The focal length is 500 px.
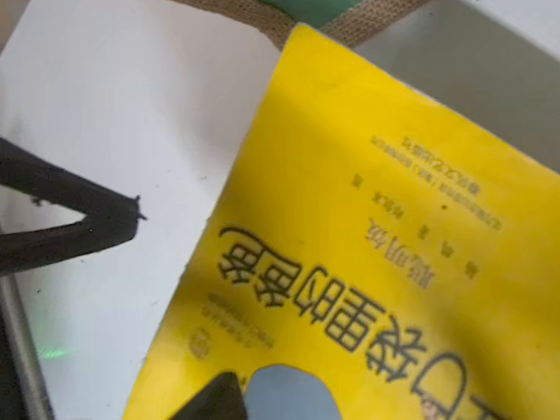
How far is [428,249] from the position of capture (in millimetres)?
127

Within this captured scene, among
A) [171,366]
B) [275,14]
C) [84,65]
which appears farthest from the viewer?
[84,65]

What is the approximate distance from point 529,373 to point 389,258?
0.144ft

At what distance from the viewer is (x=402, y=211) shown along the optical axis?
13.3 cm

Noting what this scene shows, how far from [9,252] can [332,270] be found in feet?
0.472

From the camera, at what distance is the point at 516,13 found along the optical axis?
6.51 inches

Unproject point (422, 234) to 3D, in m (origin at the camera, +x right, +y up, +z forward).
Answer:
(0.036, -0.007, 0.129)

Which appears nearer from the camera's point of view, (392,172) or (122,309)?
(392,172)

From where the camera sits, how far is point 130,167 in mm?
344

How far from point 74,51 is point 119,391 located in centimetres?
23.2

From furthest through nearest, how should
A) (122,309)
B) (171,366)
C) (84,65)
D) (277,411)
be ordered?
1. (84,65)
2. (122,309)
3. (171,366)
4. (277,411)

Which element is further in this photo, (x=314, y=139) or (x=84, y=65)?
(x=84, y=65)

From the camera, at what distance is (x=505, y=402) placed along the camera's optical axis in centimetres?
11.2

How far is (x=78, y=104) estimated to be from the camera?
1.338 ft

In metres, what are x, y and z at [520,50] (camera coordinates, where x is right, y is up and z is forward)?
(0.085, 0.053, 0.163)

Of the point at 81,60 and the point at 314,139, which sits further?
the point at 81,60

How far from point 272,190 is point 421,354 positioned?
0.065m

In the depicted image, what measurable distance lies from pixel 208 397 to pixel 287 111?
0.082 meters

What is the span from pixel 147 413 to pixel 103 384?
15.0cm

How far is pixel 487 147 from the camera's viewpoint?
4.64 inches

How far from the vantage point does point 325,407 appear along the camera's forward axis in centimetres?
14.6

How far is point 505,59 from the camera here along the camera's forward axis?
0.167 metres

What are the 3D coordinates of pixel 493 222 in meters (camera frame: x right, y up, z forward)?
(0.051, -0.004, 0.116)
